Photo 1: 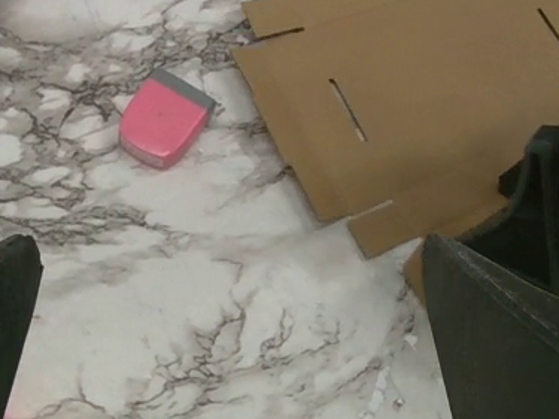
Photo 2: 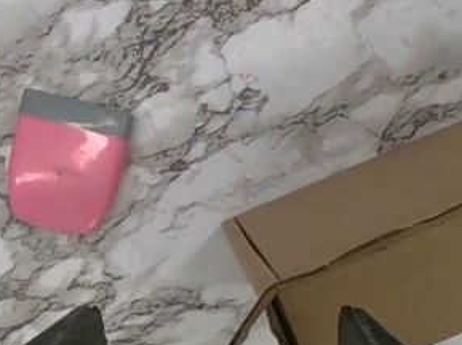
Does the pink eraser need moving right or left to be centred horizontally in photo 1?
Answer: Right
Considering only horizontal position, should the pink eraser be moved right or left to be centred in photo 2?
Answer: Right
